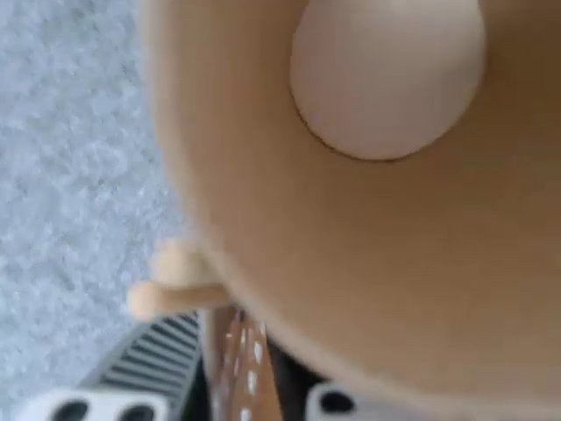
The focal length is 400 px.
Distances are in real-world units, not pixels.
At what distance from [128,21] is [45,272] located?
0.492 feet

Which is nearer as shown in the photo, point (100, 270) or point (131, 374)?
point (131, 374)

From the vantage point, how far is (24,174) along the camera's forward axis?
0.711ft

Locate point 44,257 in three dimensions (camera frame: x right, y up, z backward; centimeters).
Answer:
(-13.2, -3.0, -23.3)

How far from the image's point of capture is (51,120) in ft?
0.68

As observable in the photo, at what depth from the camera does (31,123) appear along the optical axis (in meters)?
0.21

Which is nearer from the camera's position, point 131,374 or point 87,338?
point 131,374

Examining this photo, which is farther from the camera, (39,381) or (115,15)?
(39,381)

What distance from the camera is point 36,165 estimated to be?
0.704ft

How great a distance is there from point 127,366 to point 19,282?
19.8 centimetres

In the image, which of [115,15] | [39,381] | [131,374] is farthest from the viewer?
[39,381]

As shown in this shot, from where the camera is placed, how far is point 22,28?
18.8cm

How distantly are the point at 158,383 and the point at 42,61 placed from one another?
0.591ft

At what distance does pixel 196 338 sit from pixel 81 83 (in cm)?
15.8

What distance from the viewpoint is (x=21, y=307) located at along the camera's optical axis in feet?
0.81

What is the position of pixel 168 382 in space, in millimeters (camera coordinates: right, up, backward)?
(-21, -36, -83)

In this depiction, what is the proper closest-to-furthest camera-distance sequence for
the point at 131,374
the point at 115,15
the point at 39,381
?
the point at 131,374
the point at 115,15
the point at 39,381

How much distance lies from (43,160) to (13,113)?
0.03 meters

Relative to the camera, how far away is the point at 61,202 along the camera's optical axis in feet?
0.72

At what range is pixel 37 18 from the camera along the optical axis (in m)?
0.19

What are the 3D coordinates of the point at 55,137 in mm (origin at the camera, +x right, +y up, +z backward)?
(-112, 36, -209)

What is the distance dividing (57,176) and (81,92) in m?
0.05

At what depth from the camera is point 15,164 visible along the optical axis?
0.698 feet
